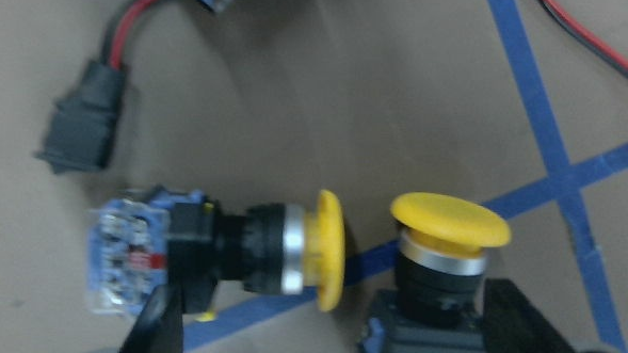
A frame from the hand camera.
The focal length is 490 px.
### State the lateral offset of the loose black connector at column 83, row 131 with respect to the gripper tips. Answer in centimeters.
7.8 centimeters to the left.

